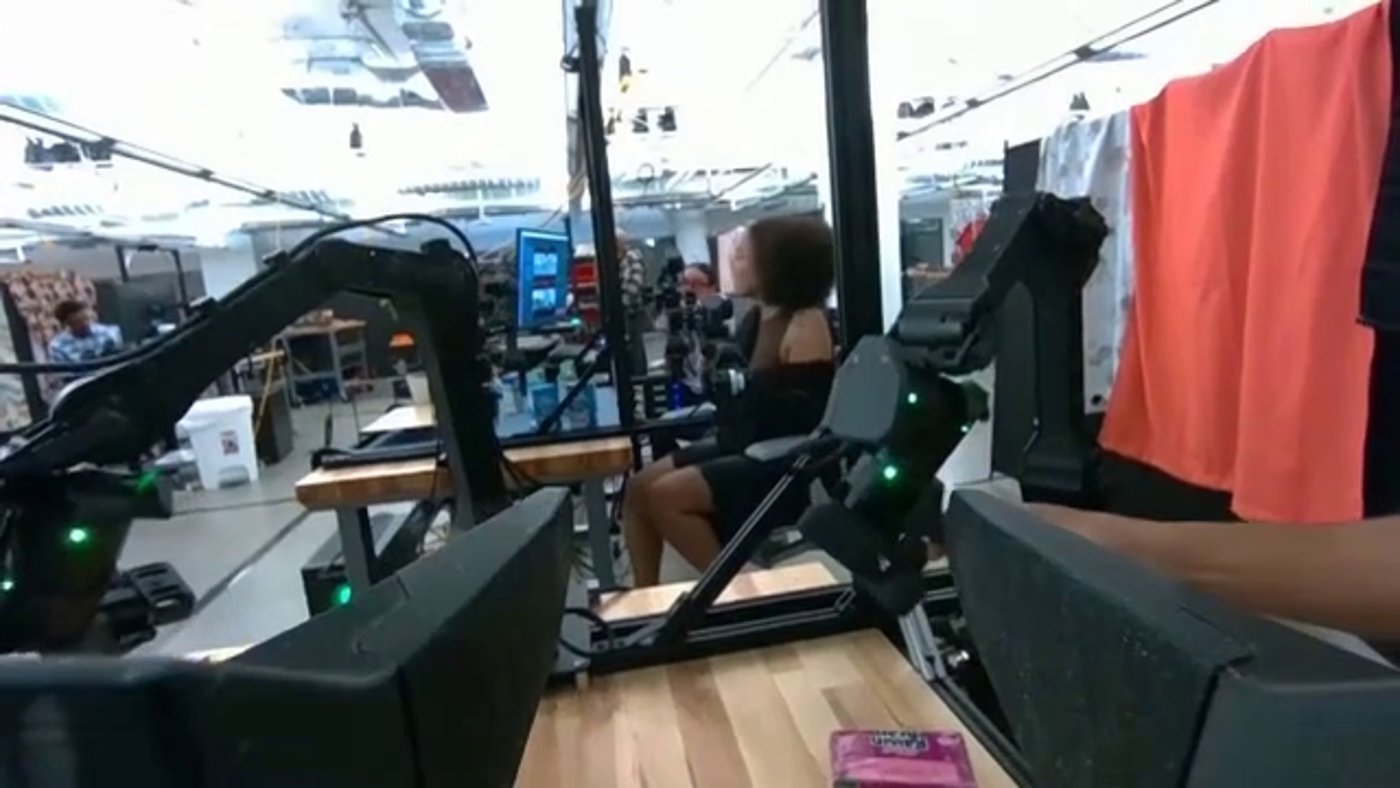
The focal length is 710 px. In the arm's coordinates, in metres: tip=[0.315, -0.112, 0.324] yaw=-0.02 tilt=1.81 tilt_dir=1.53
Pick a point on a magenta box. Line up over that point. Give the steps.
Magenta box: pixel (935, 754)
Spot straight below the gripper: below the picture
Gap right in the picture ≈ 0.092 m
Gap up in the picture ≈ 0.240 m
Picture right, in the arm's axes = (cos(yaw), sin(yaw)) = (cos(-0.02), sin(-0.02)) = (1.000, -0.020)
Picture up, in the arm's axes = (-sin(yaw), cos(yaw)) = (0.020, 1.000)
Move = gap right · picture right + gap up · picture up = 0.092 · (1.000, -0.020) + 0.240 · (0.020, 1.000) = (0.097, 0.238) m
Goal = tip + move = (0.315, -0.112) + (0.097, 0.238) = (0.412, 0.126) m
Length of the move = √(0.097² + 0.238²) = 0.257 m
Already lined up (within 0.02 m)? 0.257 ≥ 0.02, so no
